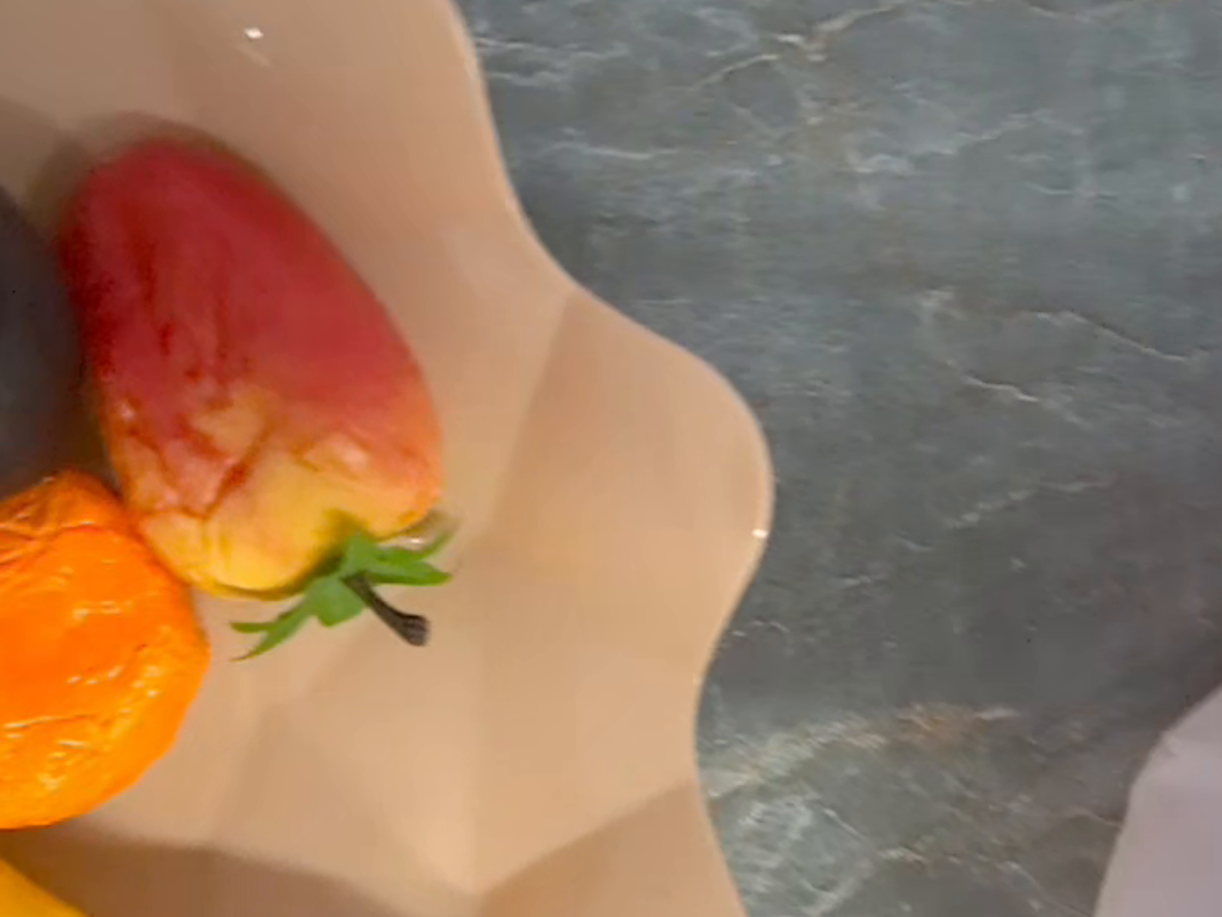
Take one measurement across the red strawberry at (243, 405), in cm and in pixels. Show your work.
Real size ~ 5.1 cm
Edge pixels: (106, 451), (409, 350)
Size in pixels = sqrt((409 - 106)**2 + (451 - 350)**2) = 319 px
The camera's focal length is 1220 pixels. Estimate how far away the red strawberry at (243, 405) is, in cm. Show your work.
Depth = focal length * real size / size in pixels = 1220 * 5.1 / 319 = 19.5 cm
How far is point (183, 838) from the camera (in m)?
0.244
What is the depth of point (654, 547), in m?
0.230
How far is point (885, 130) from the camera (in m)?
0.310
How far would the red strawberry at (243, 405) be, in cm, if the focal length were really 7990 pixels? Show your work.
Depth = focal length * real size / size in pixels = 7990 * 5.1 / 319 = 127.7 cm
